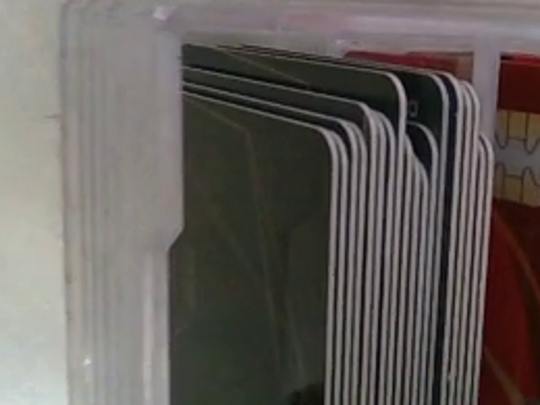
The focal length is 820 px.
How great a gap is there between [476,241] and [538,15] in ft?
0.211

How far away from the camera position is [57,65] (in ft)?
0.425

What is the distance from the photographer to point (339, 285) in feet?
0.262

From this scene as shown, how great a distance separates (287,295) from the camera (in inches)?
3.47

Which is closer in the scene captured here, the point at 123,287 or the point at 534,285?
the point at 534,285

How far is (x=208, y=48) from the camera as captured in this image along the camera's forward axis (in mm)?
109

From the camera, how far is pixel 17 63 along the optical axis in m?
0.129

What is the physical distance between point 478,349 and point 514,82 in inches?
1.38

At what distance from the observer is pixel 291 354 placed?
89 millimetres

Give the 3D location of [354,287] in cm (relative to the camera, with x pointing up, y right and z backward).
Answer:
(-0.8, 0.8, -8.0)

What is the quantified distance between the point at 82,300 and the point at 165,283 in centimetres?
1.4

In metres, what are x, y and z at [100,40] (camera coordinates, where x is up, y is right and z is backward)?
(0.025, -0.026, -0.129)

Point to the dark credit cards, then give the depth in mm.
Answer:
(325, 291), 81 mm

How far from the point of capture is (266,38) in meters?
0.130

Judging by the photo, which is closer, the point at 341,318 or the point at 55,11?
the point at 341,318

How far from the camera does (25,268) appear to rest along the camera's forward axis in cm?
13.7

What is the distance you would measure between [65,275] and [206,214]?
0.128ft

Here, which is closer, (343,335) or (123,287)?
(343,335)

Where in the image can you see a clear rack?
(117, 229)
